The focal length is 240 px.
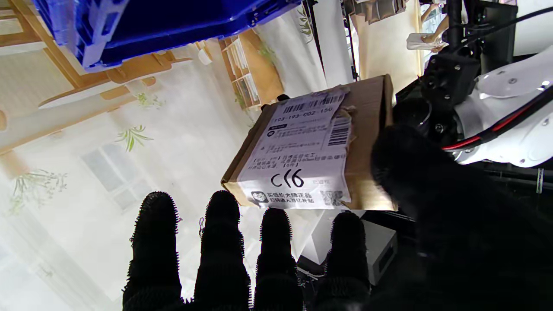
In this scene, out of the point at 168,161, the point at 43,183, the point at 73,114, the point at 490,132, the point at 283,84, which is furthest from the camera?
the point at 283,84

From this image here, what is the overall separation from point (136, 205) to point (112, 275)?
0.151 m

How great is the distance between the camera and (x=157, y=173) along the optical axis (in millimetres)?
603

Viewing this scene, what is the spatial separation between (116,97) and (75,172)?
0.656 ft

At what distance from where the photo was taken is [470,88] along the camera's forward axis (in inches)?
8.94

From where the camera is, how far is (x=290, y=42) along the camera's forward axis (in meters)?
1.116

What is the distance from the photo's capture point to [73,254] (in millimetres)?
463

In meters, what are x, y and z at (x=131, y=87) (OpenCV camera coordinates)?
(-0.355, -0.180, 0.601)

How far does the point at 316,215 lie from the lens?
118.0cm

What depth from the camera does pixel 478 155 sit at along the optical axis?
254 millimetres

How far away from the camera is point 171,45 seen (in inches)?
10.69

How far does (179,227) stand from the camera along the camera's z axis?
62.4 cm

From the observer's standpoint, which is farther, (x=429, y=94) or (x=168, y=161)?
(x=168, y=161)

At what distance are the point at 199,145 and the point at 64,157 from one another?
0.315 metres

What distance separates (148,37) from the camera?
0.252m

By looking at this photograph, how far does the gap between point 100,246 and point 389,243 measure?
234.6 centimetres

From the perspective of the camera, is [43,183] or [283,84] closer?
[43,183]

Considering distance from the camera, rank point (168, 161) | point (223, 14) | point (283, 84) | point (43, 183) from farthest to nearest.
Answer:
point (283, 84), point (168, 161), point (43, 183), point (223, 14)

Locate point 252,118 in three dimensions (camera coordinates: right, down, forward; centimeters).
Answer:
(-7.2, -16.3, 95.4)

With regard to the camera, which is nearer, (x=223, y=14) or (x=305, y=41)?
(x=223, y=14)

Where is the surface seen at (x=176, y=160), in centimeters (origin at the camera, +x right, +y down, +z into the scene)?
(-25.7, 0.7, 64.7)

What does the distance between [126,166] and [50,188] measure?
13.9 cm

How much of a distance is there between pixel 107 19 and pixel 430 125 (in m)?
0.286
